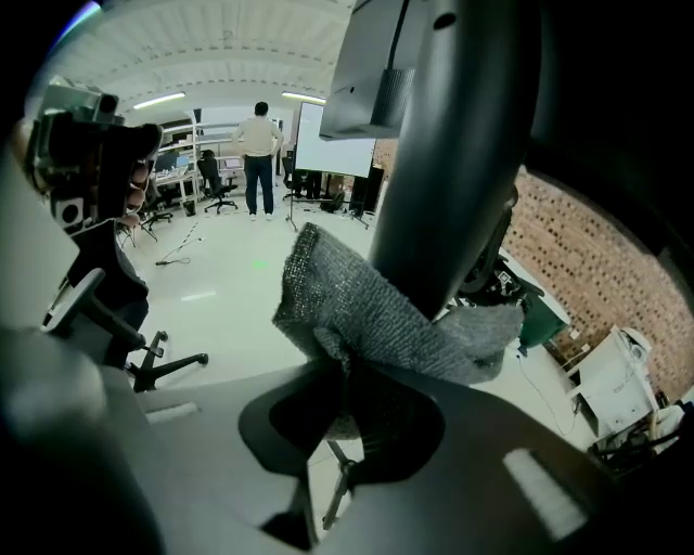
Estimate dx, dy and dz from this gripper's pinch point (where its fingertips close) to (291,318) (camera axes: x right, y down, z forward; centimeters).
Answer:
(-3.5, -2.3, 0.9)

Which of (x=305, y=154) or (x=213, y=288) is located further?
(x=305, y=154)

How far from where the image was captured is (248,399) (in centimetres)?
4.9

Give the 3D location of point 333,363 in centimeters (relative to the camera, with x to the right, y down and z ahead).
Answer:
(-0.9, 5.4, 9.6)

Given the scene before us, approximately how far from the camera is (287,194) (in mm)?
3610

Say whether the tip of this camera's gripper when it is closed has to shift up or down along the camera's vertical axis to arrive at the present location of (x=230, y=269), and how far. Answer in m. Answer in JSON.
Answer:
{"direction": "up", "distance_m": 0.134}

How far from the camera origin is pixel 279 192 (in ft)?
12.522

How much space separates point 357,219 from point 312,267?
324.3 centimetres

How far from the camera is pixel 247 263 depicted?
4.841 feet

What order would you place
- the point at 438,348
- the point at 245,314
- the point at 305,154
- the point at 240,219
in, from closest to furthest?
the point at 438,348 → the point at 245,314 → the point at 305,154 → the point at 240,219

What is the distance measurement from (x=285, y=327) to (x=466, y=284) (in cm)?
120.8

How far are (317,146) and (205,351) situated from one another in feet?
8.186

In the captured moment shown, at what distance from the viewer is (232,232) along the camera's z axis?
1.926 metres

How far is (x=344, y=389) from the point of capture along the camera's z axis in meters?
0.098

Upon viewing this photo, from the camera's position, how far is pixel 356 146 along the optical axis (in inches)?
80.31

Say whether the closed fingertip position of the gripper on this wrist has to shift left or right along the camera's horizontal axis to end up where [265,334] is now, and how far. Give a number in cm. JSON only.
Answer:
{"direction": "left", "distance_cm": 52.1}

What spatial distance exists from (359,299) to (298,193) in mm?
4193

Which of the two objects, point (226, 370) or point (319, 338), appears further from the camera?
point (226, 370)

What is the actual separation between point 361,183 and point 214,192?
272.9 cm

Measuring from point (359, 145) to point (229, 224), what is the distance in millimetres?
2283

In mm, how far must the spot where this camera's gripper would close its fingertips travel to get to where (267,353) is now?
964

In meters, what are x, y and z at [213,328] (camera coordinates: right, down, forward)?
(-0.886, 0.337, 0.871)

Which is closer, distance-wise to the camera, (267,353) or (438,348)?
(438,348)

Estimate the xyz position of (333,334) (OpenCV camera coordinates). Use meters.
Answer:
(-0.010, 0.038, 0.107)

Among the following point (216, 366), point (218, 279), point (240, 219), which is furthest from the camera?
point (240, 219)

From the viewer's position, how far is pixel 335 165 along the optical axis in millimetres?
2107

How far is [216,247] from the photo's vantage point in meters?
1.585
